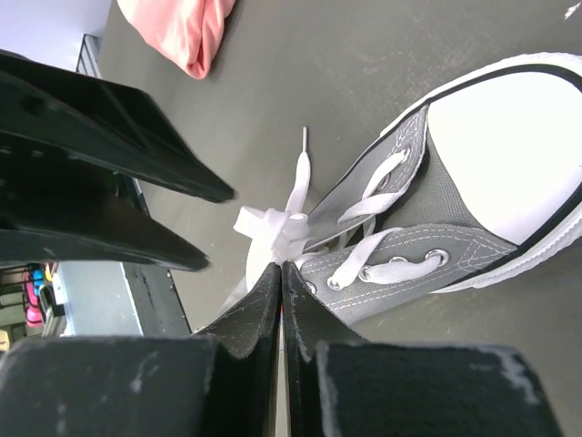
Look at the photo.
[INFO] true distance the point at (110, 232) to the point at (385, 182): 5.1 in
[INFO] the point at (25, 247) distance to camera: 5.8 in
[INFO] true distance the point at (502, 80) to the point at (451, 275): 3.2 in
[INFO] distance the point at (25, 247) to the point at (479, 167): 7.3 in
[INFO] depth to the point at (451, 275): 6.0 in
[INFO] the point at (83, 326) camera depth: 27.7 in
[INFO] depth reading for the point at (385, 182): 6.7 in
